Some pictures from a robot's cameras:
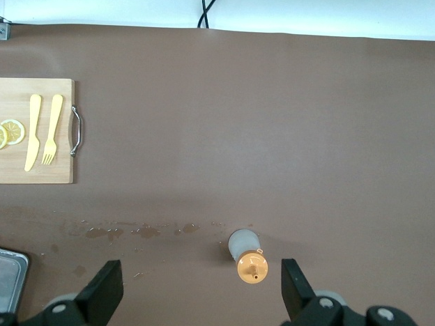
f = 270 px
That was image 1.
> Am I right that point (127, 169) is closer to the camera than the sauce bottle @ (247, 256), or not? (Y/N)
N
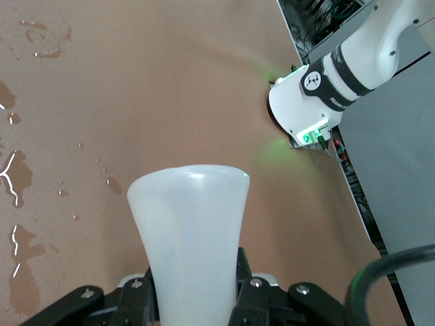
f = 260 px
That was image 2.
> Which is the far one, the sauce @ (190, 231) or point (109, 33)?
Point (109, 33)
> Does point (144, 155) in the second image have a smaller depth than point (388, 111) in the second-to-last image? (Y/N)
Y
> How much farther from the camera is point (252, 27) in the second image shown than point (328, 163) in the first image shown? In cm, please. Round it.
10 cm
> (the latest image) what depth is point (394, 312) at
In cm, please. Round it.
60 cm
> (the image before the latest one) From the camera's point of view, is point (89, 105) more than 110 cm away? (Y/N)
N
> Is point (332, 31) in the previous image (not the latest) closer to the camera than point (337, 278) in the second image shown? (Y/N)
N
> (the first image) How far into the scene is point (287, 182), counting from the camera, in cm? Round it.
62 cm
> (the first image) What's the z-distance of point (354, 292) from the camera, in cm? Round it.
62 cm
